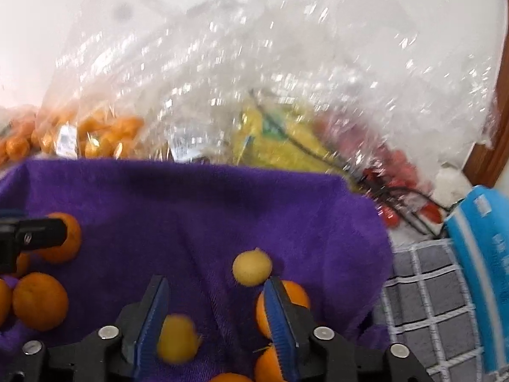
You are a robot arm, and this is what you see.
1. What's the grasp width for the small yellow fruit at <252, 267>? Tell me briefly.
2.6 cm
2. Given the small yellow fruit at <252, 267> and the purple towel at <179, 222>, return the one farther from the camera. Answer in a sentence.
The purple towel is farther.
